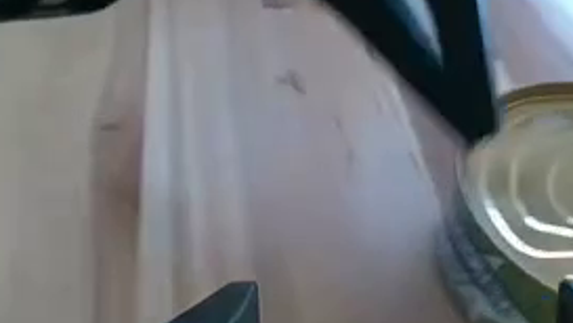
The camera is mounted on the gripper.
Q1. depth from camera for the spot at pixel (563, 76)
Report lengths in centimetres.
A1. 25.4 centimetres.

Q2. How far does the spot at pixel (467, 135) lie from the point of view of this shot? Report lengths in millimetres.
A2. 150 millimetres.

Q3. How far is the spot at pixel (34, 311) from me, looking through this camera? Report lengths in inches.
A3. 6.8 inches.

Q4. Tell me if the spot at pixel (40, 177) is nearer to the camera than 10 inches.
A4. Yes.

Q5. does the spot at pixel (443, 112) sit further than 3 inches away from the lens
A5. Yes.

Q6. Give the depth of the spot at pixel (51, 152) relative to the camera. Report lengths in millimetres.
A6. 215 millimetres.

